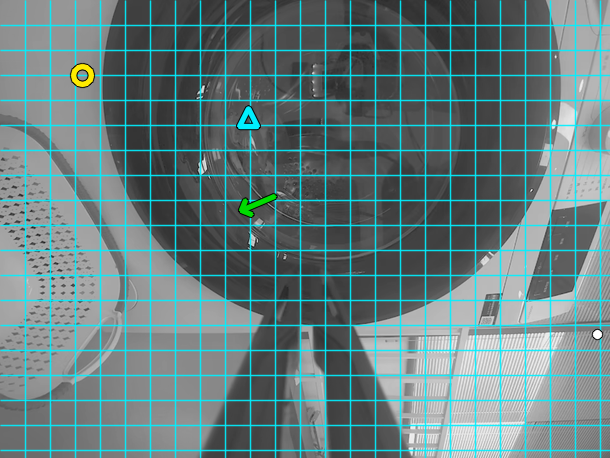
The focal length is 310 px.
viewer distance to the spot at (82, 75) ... 0.354 m
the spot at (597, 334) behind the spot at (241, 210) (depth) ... 0.988 m
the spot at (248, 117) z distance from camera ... 0.393 m
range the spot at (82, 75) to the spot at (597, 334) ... 2.108 m
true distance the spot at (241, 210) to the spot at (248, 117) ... 0.119 m
